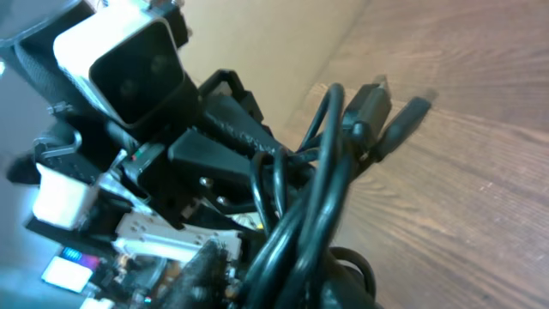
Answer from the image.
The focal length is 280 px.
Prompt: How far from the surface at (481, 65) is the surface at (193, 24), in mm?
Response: The estimated distance from the surface at (481, 65) to the surface at (193, 24) is 760 mm.

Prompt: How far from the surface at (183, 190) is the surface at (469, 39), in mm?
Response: The estimated distance from the surface at (183, 190) to the surface at (469, 39) is 581 mm.

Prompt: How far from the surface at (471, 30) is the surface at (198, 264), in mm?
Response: The estimated distance from the surface at (471, 30) to the surface at (198, 264) is 641 mm.

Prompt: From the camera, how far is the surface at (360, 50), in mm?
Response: The camera is separated from the surface at (360, 50) by 825 mm.

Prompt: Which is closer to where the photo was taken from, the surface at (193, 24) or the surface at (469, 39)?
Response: Depth-wise, of the surface at (193, 24) and the surface at (469, 39), the nearer is the surface at (469, 39).

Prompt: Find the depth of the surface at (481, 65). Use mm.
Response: From where the picture was taken, the surface at (481, 65) is about 456 mm away.

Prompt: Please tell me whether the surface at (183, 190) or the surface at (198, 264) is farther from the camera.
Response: Out of the surface at (183, 190) and the surface at (198, 264), the one further from the camera is the surface at (183, 190).

